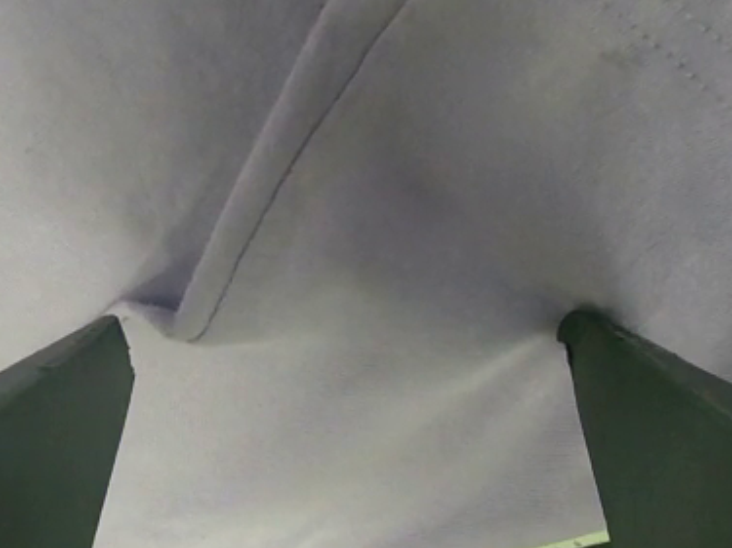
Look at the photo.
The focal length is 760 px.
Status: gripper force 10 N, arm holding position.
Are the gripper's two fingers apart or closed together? The two fingers are apart, with a wide gap between them.
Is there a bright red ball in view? No, there isn't.
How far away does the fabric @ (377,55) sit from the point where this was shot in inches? 4.7 inches
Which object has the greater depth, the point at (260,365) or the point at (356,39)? The point at (260,365)
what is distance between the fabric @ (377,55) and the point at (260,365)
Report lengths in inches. 3.5 inches
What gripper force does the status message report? 10 N
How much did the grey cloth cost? Can't tell from the photo.
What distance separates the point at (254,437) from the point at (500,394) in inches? 2.8 inches
